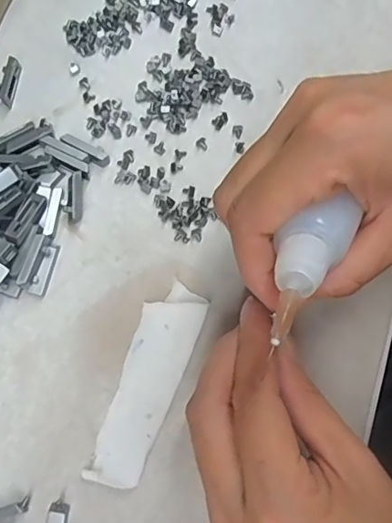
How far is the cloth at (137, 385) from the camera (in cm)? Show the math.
Endpoints: (184, 286), (110, 487)
Physical span ≈ 9.2 cm
Span in the image = sqrt((184 - 110)^2 + (487 - 286)^2) = 214 px
Focal length ≈ 530 px
Distance = focal length * physical span / span in the image = 530 * 9.2 / 214 = 22.8 cm
